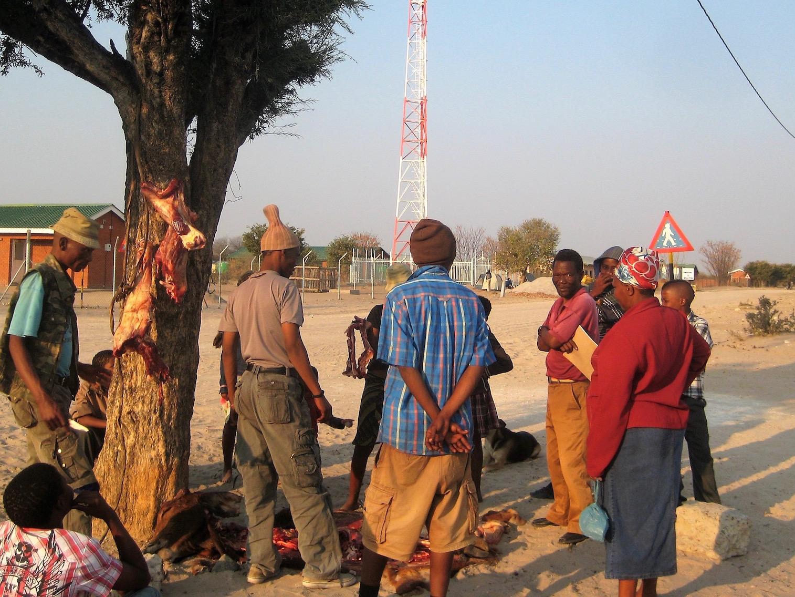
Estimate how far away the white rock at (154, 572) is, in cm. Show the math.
Opposite edges: (152, 554), (159, 591)
Actual size ≈ 21.3 cm
Size in the image = sqrt((159 - 152)^2 + (591 - 554)^2) = 38 px
Focal length ≈ 740 px
Distance = focal length * actual size / size in the image = 740 * 21.3 / 38 = 414.8 cm
